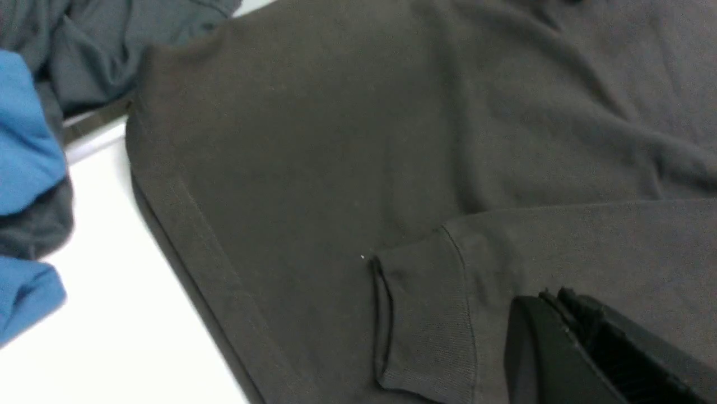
What's the front-to-back distance from the cuff at (425, 313) to point (650, 58), relative to the camera? 90 mm
What's the front-to-back distance from point (51, 255) to point (611, 56), relative to the camera? 107 mm
What's the front-to-back distance from point (15, 172) to point (152, 86), relative to the camera? 55 mm
Using depth, how far is point (650, 58) from the cuff at (425, 313)? 270 mm
Camera-to-point (695, 26) range? 403 mm
